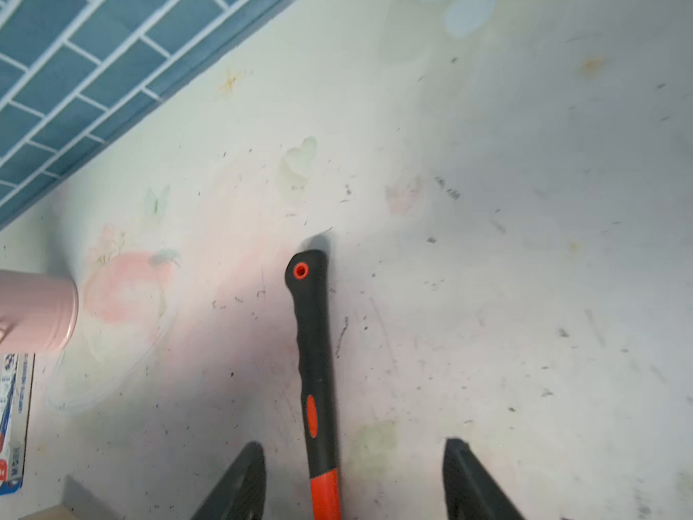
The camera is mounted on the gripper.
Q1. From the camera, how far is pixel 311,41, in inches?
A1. 12.6

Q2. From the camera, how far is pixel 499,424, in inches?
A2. 8.0

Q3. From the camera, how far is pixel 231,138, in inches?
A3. 13.8

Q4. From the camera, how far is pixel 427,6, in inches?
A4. 10.5

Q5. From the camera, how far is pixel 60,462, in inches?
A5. 15.9

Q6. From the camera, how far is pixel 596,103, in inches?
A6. 8.1

